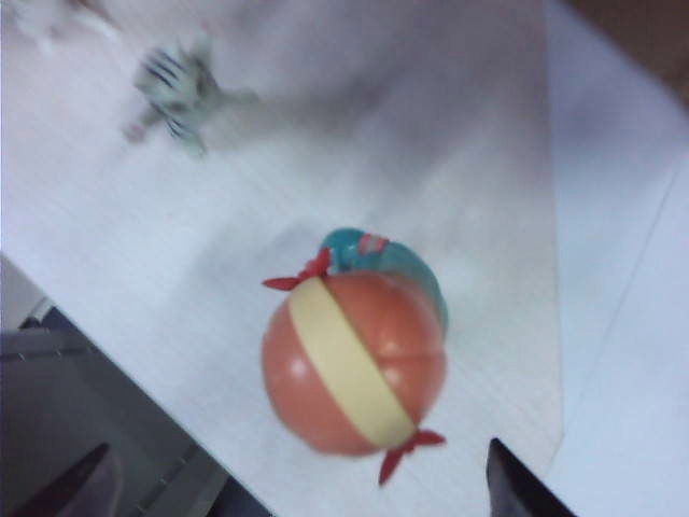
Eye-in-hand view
The forward distance from the fingertips along the gripper's pointing direction to the doll near (355, 361) is 0.010 metres.
To center the doll near (355, 361) on the tool axis, the gripper moves 0.010 metres right and 0.013 metres up.
